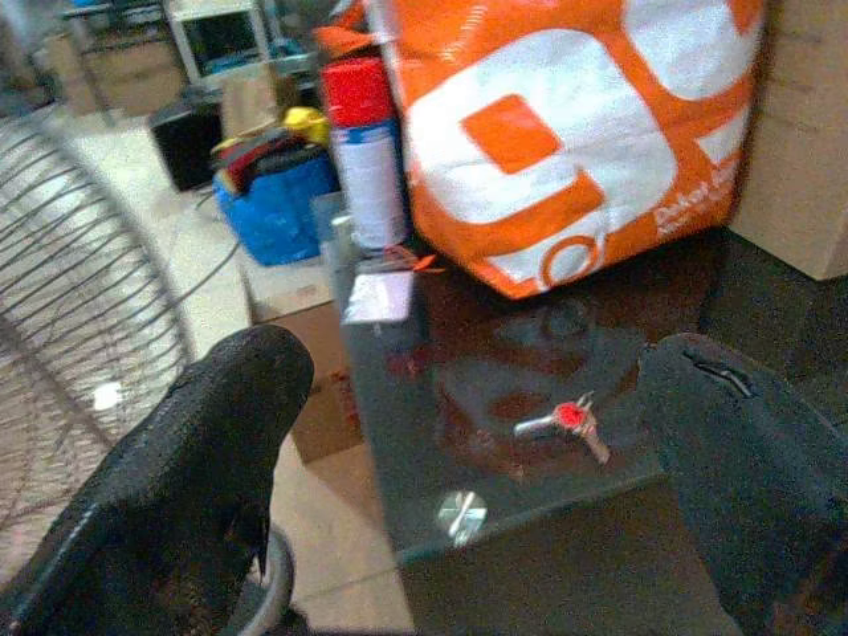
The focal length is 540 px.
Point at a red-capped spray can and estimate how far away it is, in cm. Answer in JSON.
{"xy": [366, 135], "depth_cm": 52.0}
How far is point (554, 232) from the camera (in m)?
0.46
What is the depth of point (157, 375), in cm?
35.2
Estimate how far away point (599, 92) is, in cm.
40.1
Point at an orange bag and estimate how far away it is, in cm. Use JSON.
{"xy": [575, 129], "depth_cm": 41.2}
